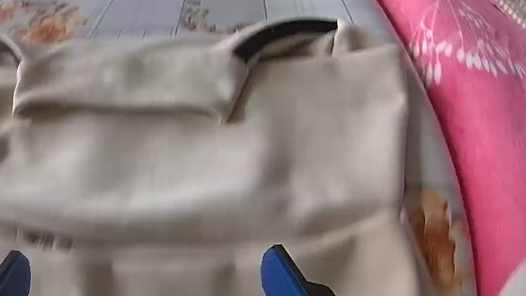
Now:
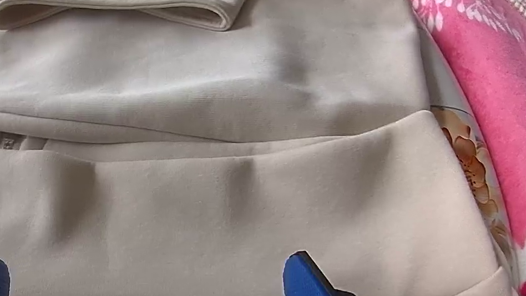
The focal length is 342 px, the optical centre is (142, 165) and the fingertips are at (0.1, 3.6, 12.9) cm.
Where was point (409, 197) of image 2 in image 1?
[363, 294]
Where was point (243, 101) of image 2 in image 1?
[228, 215]
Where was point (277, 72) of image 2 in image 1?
[263, 175]
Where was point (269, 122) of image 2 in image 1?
[249, 231]
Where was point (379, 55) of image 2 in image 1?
[363, 141]
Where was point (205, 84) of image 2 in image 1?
[199, 195]
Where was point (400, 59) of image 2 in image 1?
[383, 143]
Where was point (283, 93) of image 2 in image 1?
[263, 203]
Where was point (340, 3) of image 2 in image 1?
[332, 80]
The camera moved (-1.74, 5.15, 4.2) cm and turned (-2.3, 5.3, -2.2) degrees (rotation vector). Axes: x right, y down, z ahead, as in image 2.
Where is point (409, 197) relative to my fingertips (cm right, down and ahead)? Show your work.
In image 1: (363, 294)
Lens distortion: too large to triangulate
Depth by eye ≈ 12.2 cm
Right of the camera ≈ 12.3 cm
Down from the camera ≈ 1.5 cm
Offset = (right, down, depth) − fingertips = (12.3, 1.5, 12.2) − (0.1, 3.6, 12.9) = (12.2, -2.1, -0.7) cm
Between the fingers? no
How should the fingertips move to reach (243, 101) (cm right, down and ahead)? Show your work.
In image 1: (228, 215)
Lens distortion: small
Without the rotation = (228, 215) rotated by (2.3, -5.3, 2.2) degrees = (193, 203)
Disparity in y = 203 − 101 = 102 px
Pixels from centre = 203 − 165 = 38 px
Depth = (focal length × move down − pixels from centre × move ahead) / disparity = (342 × 5.15 − 38 × 4.2) / 102 = (1761.3 − 159.6) / 102 = 1601.7 / 102 = 15.7 cm
Right of the camera ≈ 4.8 cm
Down from the camera ≈ -3.0 cm
Offset = (right, down, depth) − fingertips = (4.8, -3.0, 15.7) − (0.1, 3.6, 12.9) = (4.7, -6.6, 2.8) cm
Between the fingers? no
